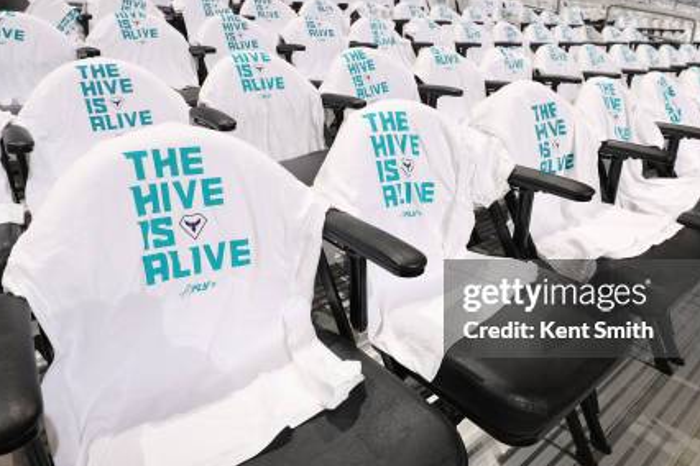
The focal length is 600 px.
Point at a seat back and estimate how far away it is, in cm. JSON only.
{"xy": [178, 314], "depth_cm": 99.9}
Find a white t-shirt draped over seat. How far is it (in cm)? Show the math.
Location: (414, 209)
Edges: (411, 104), (418, 373)
Apparent size = √((418 - 411)² + (373 - 104)²) = 269 px
Real size ≈ 59.0 cm
Depth = focal length · real size / apparent size = 600 · 59.0 / 269 = 131.6 cm
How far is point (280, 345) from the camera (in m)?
1.088
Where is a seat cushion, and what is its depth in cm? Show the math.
Location: (526, 374)
Edges: (451, 402), (626, 342)
Apparent size = √((626 - 451)² + (402 - 342)²) = 185 px
Real size ≈ 33.7 cm
Depth = focal length · real size / apparent size = 600 · 33.7 / 185 = 109.3 cm
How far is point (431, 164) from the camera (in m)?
1.367
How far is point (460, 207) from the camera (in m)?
1.400
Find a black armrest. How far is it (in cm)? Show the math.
Location: (2, 378)
Edges: (0, 453), (4, 294)
Apparent size = √((4 - 0)² + (453 - 294)²) = 159 px
Real size ≈ 18.6 cm
Depth = focal length · real size / apparent size = 600 · 18.6 / 159 = 70.2 cm
